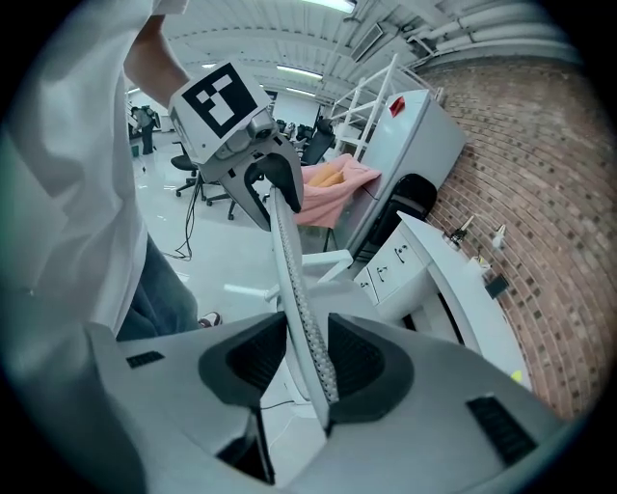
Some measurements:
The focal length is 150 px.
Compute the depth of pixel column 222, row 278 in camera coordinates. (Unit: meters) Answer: about 0.950 meters
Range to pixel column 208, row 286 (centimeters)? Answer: about 87.7 centimeters
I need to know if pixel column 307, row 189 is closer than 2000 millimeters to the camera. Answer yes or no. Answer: yes
